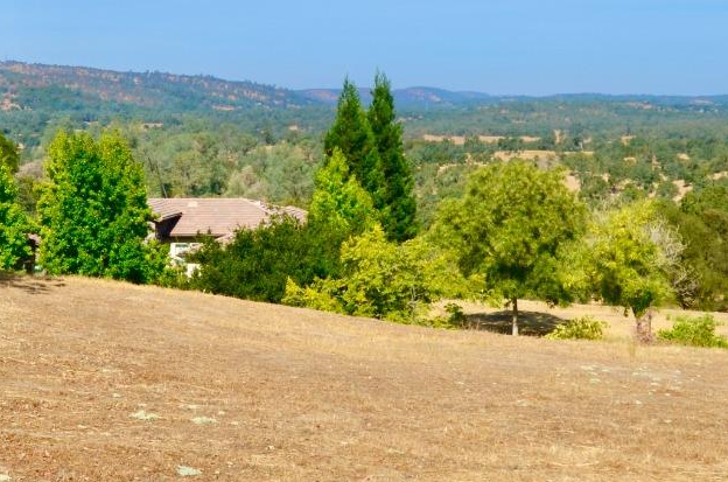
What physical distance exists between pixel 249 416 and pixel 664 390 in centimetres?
854

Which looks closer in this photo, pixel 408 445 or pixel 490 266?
pixel 408 445

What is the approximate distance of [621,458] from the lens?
13.6 metres

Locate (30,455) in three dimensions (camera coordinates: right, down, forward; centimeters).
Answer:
(-347, 222, 1158)

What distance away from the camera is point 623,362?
906 inches

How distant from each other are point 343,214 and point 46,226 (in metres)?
13.6

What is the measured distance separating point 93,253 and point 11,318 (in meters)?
28.3

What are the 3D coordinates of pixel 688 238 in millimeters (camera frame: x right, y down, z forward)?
(24730, -198, 78114)

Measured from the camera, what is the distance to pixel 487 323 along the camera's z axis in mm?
55346

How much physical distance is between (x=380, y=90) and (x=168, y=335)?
43130mm

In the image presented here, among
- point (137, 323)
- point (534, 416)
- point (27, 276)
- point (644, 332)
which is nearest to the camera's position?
point (534, 416)

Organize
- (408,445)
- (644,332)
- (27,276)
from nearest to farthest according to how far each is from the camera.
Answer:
(408,445)
(27,276)
(644,332)

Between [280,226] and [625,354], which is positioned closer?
[625,354]

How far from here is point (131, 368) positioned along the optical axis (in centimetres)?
1716

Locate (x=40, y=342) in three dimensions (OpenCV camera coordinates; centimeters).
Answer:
(-535, 164, 1813)

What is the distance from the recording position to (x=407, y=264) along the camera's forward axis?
37753 millimetres

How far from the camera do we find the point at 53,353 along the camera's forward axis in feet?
57.3

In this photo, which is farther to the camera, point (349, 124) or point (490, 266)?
point (349, 124)

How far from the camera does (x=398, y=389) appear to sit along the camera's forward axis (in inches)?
714

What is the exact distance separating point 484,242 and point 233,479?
3130cm

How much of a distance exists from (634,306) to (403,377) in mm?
28001

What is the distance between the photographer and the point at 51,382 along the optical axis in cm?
1542

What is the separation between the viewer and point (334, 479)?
464 inches
